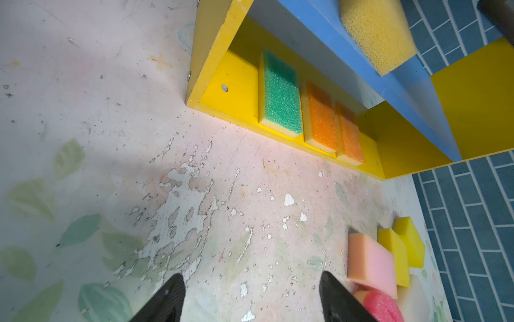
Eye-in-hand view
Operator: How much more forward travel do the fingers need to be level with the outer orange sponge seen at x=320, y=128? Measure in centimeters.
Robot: 24.3
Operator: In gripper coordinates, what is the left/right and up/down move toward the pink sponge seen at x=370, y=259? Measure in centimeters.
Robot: right: 20.0, then down: 15.9
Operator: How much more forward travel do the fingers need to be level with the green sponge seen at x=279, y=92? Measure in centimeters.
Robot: 22.5
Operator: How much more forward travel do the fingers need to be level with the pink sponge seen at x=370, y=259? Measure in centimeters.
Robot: 14.3
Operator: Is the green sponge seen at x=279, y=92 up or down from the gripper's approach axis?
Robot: up
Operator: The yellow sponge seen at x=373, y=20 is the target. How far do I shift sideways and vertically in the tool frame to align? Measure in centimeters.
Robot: right: 10.0, then up: 12.6
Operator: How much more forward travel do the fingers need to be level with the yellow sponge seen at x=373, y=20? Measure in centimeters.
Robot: 11.6
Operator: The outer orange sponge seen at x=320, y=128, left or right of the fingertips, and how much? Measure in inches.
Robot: right: 4.8
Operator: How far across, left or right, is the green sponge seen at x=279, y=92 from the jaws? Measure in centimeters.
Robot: right: 4.6
